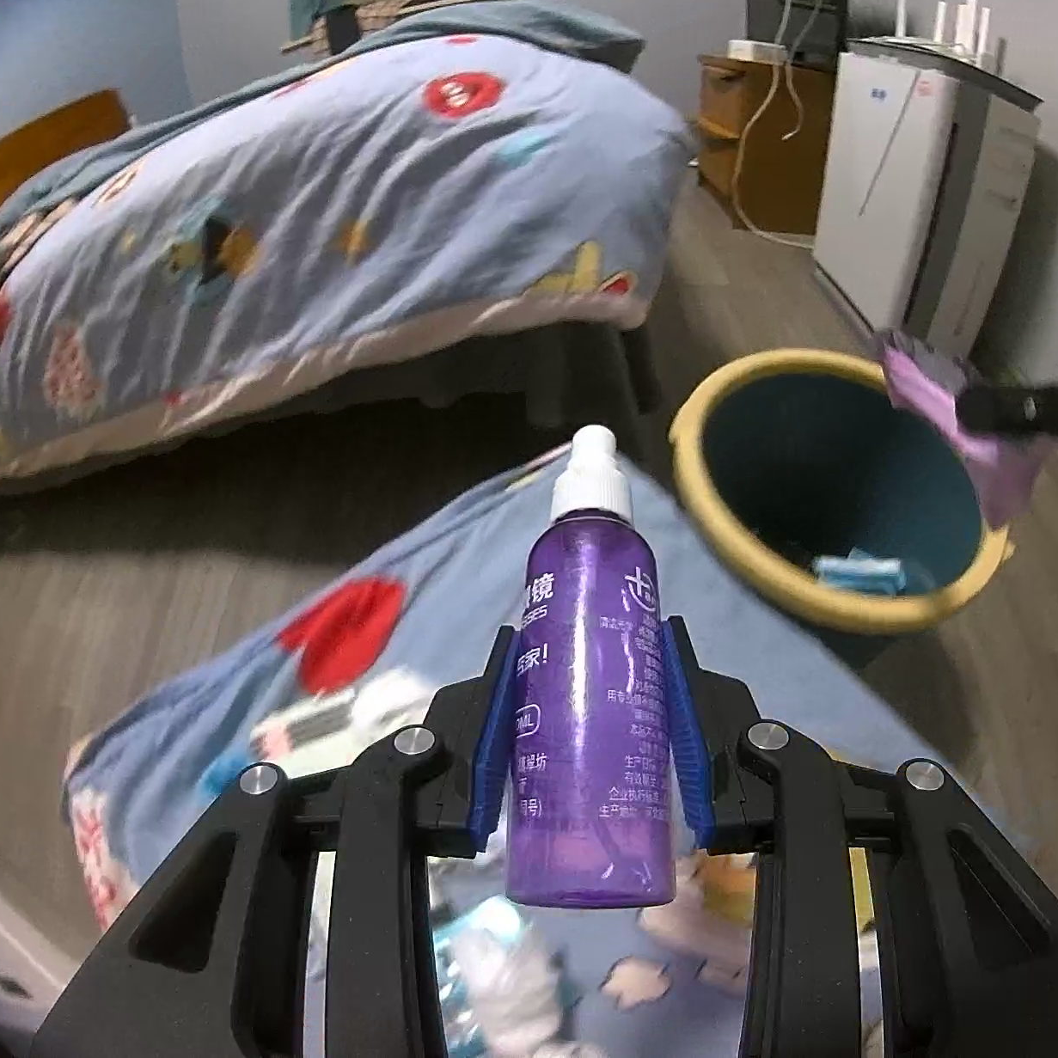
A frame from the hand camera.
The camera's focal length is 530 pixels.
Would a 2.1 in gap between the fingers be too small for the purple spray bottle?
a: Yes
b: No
b
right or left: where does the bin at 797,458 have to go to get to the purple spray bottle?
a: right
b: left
b
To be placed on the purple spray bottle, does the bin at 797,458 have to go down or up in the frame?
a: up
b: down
b
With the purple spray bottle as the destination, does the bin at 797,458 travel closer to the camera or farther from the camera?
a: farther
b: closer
b
